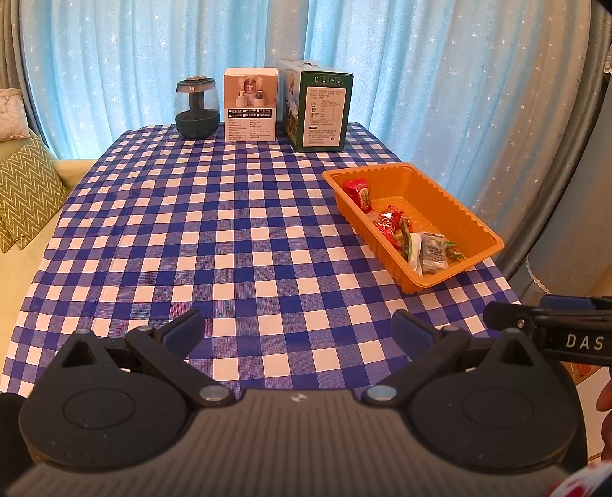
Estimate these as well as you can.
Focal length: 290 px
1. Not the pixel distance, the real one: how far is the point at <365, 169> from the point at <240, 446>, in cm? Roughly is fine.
51 centimeters
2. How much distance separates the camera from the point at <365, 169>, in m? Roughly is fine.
0.51 meters
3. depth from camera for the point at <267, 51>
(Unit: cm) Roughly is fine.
74 centimeters
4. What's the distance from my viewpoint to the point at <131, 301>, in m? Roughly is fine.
0.33 meters
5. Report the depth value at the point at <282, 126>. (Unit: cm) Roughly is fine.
80 centimeters
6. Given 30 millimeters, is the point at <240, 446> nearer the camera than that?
no
